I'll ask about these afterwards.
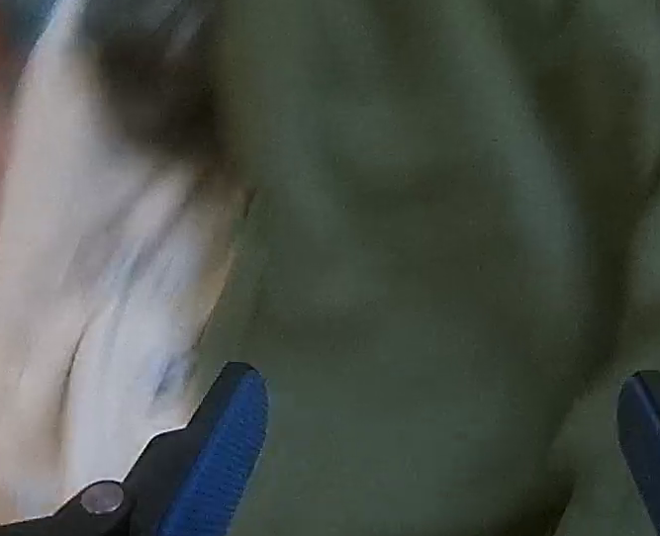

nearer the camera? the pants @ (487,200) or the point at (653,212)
point at (653,212)
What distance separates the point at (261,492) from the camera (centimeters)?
24.4
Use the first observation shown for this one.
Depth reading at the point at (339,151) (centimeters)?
25.9
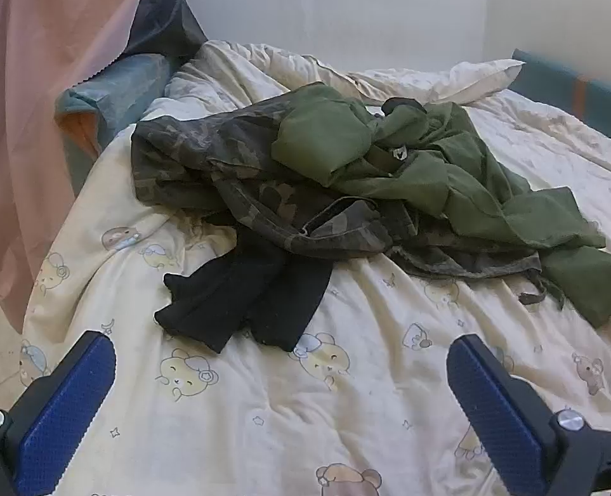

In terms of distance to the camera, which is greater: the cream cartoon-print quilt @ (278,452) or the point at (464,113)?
point at (464,113)
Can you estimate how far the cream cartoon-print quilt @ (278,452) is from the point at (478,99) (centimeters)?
121.3
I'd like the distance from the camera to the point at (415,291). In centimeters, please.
41.8
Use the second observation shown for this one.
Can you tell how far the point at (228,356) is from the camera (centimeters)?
34.0
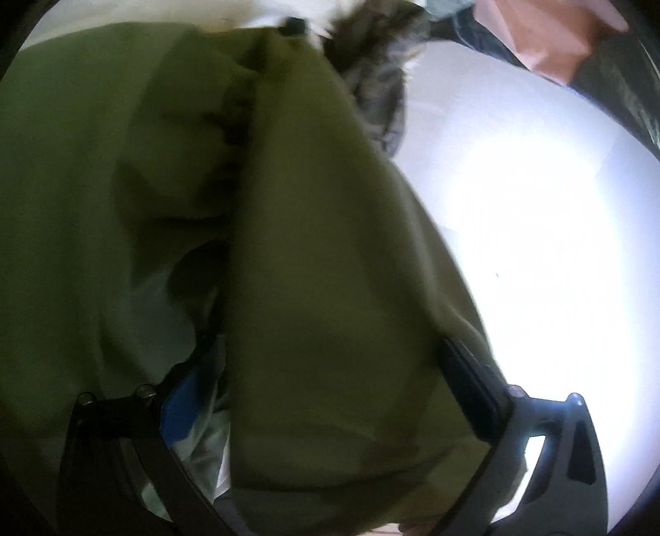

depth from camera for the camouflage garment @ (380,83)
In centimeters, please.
32.2
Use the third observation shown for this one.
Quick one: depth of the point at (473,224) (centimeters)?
173.9
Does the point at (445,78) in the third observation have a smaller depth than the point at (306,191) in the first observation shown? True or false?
False.
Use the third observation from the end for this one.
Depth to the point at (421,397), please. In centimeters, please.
24.1
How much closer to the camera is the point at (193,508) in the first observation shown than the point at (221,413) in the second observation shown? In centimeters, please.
20.4
